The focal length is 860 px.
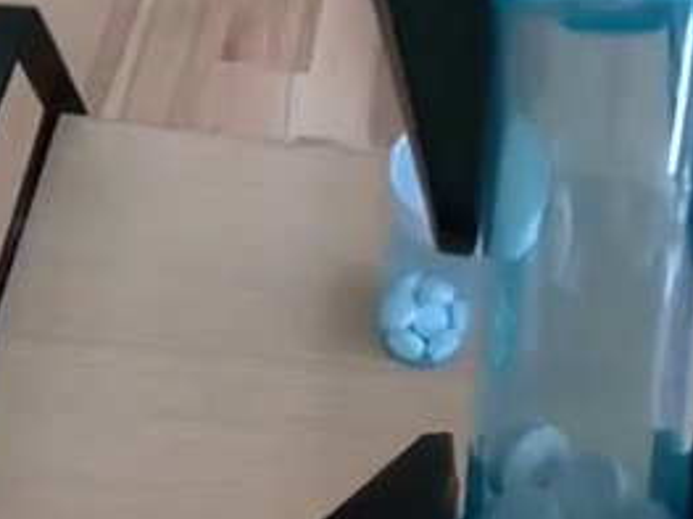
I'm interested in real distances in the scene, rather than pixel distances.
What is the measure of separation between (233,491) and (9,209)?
0.278 ft

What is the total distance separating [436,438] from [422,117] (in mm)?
38

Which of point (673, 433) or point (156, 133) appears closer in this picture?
point (673, 433)

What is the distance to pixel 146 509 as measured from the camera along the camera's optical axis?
181 mm

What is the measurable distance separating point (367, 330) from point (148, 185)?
0.218 ft

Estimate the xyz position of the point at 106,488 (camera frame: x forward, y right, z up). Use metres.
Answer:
(0.183, -0.049, -0.048)

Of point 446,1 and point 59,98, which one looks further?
point 59,98

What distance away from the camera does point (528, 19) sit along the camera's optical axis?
3.11 inches

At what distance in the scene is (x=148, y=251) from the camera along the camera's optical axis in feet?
0.70

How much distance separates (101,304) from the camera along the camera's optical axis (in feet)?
0.68

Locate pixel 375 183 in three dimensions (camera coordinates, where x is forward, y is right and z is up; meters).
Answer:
(0.227, 0.008, 0.020)

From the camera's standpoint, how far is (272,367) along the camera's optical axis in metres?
0.20

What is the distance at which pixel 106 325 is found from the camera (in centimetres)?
20.3

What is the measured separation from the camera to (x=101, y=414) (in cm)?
19.2

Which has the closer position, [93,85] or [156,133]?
[156,133]

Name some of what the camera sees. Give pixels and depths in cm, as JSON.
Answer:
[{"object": "blue bottle", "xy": [586, 270], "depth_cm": 7.9}, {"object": "shelf", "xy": [162, 375], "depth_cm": 19.7}]

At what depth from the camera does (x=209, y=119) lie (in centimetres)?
42.2
